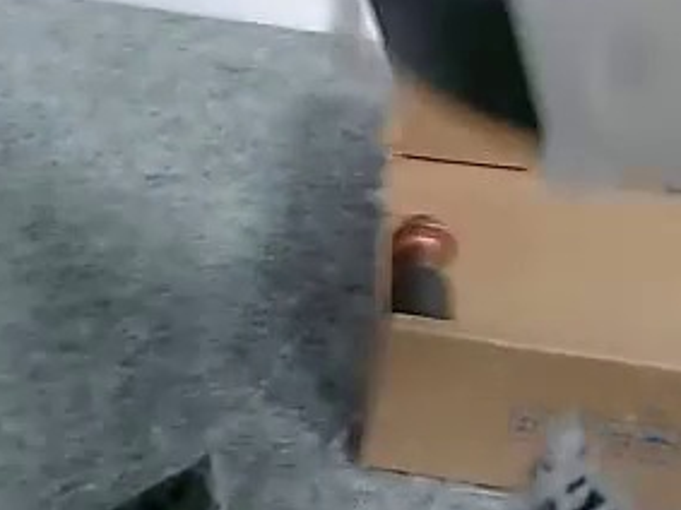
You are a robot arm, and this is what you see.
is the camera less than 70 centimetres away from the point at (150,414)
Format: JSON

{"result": true}

